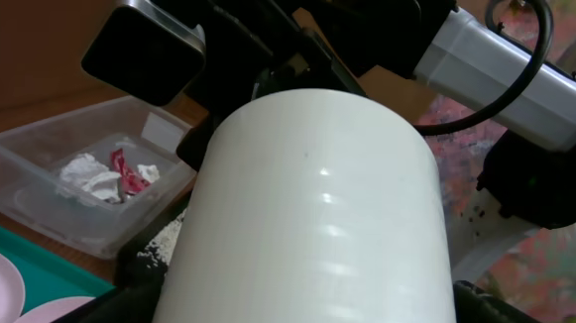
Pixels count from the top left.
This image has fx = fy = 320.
1. Is the teal tray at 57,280 less than 20 cm away from the gripper tips or not? (Y/N)
N
2. does the plate at 3,278 fall within 30 cm of gripper tips
(Y/N)
N
